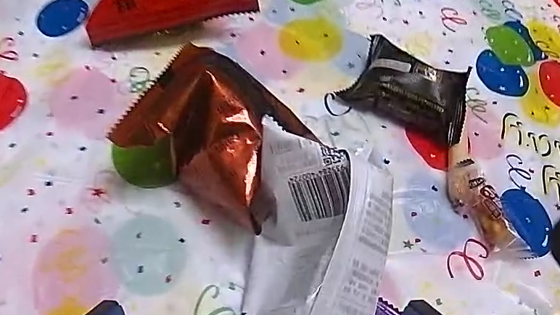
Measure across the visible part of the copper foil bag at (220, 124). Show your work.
Physical size ≈ 5.9 cm
Opposite edges: (183, 183), (251, 75)
Size in the image = sqrt((251 - 183)^2 + (183 - 75)^2) = 128 px
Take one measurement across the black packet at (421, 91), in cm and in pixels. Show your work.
Physical size ≈ 6.5 cm
Opposite edges: (364, 68), (465, 110)
Size in the image = sqrt((465 - 364)^2 + (110 - 68)^2) = 109 px
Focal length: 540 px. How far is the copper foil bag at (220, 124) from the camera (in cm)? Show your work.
Depth = focal length * physical size / size in the image = 540 * 5.9 / 128 = 24.9 cm
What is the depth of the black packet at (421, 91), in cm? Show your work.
Depth = focal length * physical size / size in the image = 540 * 6.5 / 109 = 32.2 cm
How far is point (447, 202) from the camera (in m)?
0.280
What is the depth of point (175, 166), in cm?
25.0
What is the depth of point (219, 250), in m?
0.248
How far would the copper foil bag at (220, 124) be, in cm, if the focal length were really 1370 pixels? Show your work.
Depth = focal length * physical size / size in the image = 1370 * 5.9 / 128 = 63.1 cm
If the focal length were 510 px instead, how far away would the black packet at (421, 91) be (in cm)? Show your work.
Depth = focal length * physical size / size in the image = 510 * 6.5 / 109 = 30.4 cm
